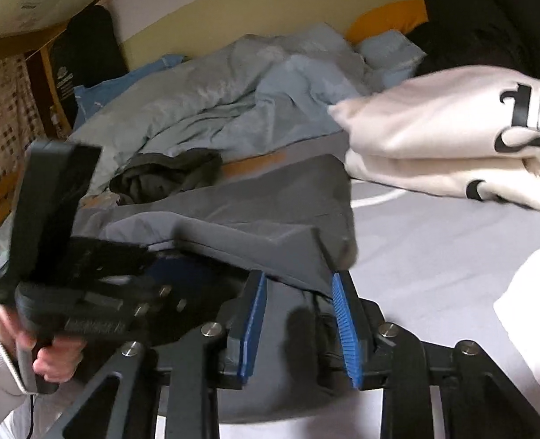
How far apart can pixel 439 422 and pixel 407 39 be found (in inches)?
32.30

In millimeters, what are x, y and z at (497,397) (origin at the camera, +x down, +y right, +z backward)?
(48, 57, -40)

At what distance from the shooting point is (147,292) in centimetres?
13.4

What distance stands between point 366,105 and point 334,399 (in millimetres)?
269

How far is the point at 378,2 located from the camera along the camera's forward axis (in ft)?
2.44

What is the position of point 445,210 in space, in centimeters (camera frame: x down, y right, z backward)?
(-0.7, 16.1, -21.4)

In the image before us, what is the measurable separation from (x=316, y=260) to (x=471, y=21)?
0.48 meters

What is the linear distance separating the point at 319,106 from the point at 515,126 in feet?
1.44

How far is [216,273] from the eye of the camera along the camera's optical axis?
0.617 ft

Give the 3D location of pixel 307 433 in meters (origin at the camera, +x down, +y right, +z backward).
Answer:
(0.118, 0.017, -0.114)

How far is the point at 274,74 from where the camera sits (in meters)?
0.60

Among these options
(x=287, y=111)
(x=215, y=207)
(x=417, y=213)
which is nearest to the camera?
(x=417, y=213)

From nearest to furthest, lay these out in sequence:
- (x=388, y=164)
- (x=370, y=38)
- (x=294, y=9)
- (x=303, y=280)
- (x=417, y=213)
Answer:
(x=303, y=280), (x=417, y=213), (x=388, y=164), (x=370, y=38), (x=294, y=9)

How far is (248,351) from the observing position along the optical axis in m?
0.07

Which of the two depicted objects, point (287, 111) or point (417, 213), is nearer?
point (417, 213)

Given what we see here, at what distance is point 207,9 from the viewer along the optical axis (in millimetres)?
857

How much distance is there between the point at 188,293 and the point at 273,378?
0.229ft

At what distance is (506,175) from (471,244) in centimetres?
8.0

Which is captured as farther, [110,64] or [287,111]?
[110,64]

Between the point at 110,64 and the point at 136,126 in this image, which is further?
the point at 110,64

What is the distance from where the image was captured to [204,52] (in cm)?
96.0

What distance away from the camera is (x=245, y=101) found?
72.1cm

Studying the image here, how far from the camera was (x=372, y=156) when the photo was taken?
279 mm
